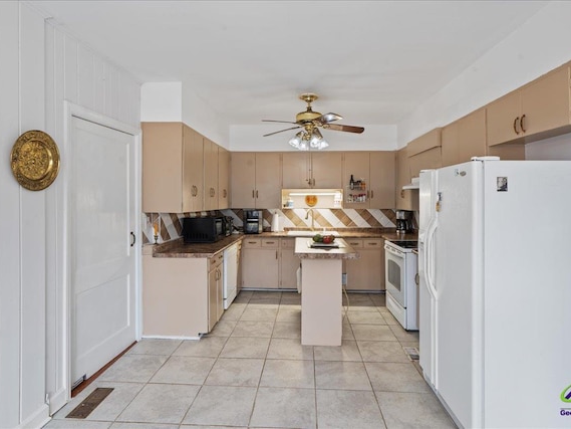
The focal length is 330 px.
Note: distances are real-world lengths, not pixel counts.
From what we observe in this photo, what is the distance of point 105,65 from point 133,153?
2.60 feet

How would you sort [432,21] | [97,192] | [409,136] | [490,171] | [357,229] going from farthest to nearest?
[357,229] > [409,136] > [97,192] > [432,21] > [490,171]

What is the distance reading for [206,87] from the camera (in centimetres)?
352

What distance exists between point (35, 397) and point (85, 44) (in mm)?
2469

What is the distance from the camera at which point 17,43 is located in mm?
1911

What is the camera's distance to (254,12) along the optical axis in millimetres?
2101

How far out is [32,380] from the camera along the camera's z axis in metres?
2.03

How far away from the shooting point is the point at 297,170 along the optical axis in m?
5.25

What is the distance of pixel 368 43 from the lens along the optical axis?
250 centimetres

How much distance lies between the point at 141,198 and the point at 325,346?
7.72 feet

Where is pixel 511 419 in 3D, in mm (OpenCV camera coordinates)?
(1220, 1105, 1750)

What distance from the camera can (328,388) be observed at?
249cm

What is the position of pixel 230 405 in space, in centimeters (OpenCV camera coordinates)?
(-38, 132, 228)

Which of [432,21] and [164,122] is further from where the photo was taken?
[164,122]

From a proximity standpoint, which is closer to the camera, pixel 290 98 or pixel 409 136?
pixel 290 98

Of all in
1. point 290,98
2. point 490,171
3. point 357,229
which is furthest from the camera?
point 357,229

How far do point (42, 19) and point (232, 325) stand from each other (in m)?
3.15

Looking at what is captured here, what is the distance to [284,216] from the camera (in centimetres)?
560

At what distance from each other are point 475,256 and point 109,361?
3002 mm

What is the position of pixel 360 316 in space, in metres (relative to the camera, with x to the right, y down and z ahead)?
(0.93, 1.26, 4.04)

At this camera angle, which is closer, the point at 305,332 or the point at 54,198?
the point at 54,198

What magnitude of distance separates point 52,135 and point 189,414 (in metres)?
2.06

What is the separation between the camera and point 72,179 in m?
2.43
